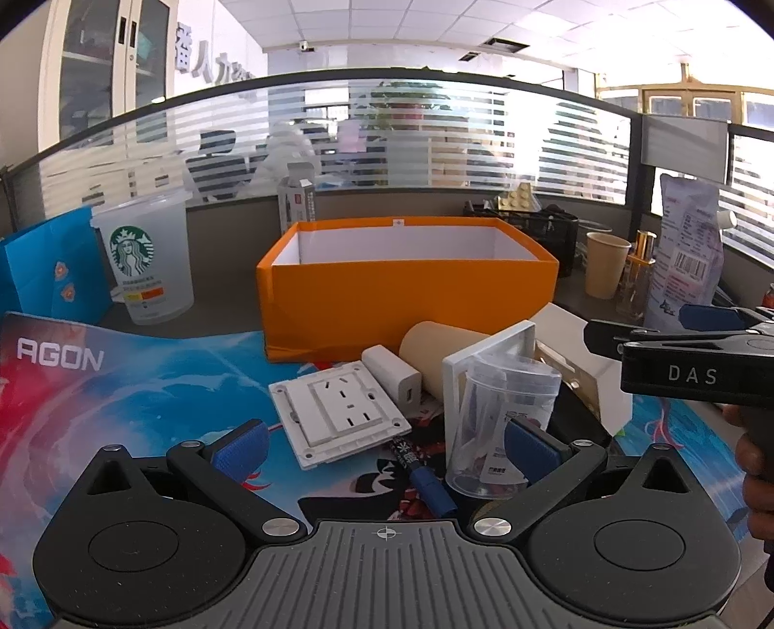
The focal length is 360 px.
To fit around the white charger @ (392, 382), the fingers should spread one inch.
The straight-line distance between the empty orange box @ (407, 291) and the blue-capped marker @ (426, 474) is six inches.
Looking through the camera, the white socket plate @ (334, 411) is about ten inches away.
